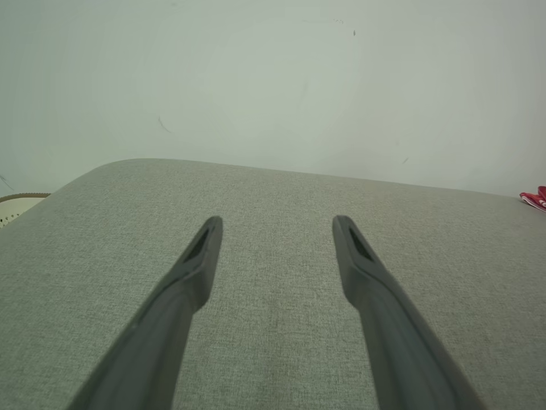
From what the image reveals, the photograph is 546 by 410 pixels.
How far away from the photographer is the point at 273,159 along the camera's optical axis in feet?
2.013

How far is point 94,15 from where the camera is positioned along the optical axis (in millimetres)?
493

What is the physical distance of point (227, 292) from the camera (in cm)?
22.7

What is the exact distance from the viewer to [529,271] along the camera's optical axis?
278mm

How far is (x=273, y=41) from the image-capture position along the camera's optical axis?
0.509 metres

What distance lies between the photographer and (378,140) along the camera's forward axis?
0.590 metres

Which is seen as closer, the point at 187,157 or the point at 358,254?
the point at 358,254

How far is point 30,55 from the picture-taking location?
525mm

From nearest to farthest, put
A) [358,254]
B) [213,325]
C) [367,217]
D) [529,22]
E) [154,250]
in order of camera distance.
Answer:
[358,254], [213,325], [154,250], [367,217], [529,22]

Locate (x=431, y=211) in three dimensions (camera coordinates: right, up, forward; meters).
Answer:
(0.213, -0.009, 0.371)

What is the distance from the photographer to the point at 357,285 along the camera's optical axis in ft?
0.260

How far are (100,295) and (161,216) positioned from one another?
0.355ft

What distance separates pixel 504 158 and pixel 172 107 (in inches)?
28.93

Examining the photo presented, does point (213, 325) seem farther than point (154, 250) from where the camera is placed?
No

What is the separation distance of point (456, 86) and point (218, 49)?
1.561ft

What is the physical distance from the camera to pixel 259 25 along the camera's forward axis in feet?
1.635

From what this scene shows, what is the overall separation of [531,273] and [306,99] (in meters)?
0.445

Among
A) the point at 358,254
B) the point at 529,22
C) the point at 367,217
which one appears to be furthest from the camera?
the point at 529,22

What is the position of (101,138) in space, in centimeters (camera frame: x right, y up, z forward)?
(-38.0, 14.7, 60.0)

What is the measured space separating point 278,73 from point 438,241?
16.27 inches

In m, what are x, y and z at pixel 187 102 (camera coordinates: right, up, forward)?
(-0.176, 0.211, 0.563)

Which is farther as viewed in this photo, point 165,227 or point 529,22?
point 529,22

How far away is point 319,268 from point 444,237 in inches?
6.55
